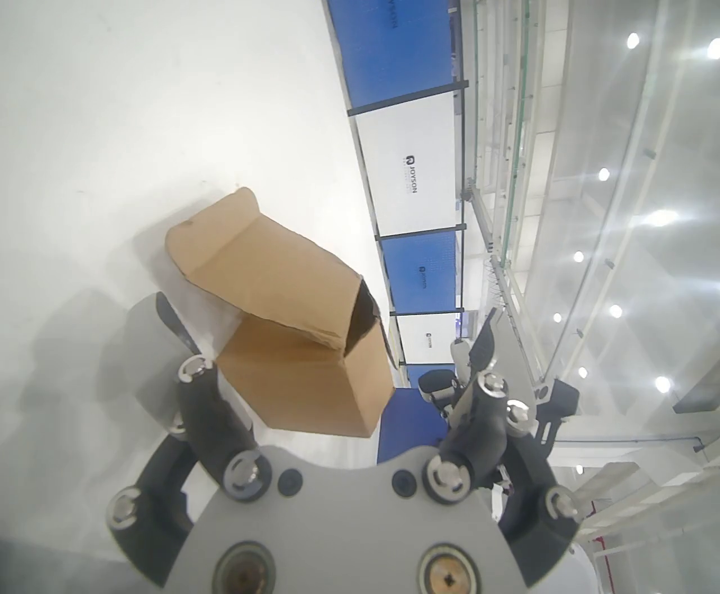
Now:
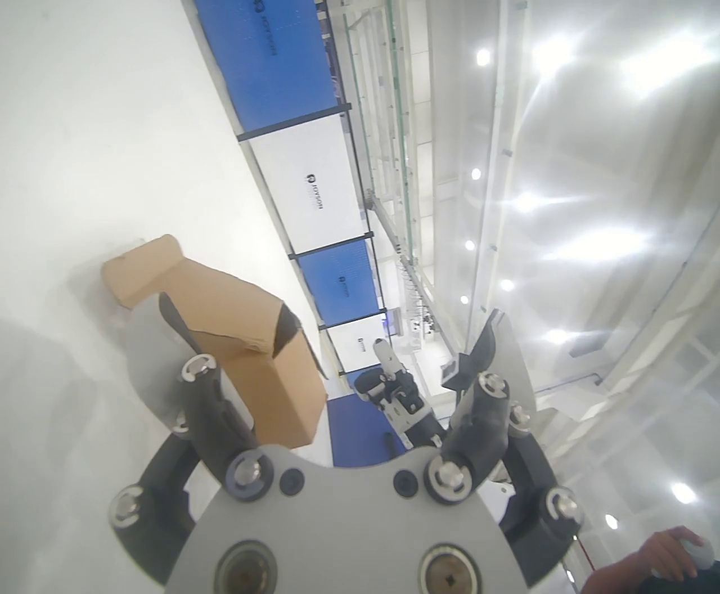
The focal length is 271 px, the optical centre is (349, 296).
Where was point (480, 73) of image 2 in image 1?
[629, 57]
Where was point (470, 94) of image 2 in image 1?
[612, 81]
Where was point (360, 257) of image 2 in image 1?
[446, 250]
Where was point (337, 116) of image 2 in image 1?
[451, 95]
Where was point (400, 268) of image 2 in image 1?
[488, 268]
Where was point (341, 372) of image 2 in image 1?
[401, 362]
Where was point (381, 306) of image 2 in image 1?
[458, 305]
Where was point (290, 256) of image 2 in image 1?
[376, 237]
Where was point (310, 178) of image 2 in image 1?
[409, 159]
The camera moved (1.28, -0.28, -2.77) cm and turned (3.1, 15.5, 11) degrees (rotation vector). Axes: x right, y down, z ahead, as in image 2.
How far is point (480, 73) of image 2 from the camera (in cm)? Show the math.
In image 1: (629, 57)
Lens distortion: too large to triangulate
Depth by eye ~ 359.8 cm
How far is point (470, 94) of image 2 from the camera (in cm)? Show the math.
In image 1: (612, 81)
Lens distortion: too large to triangulate
Depth by eye ~ 390.6 cm
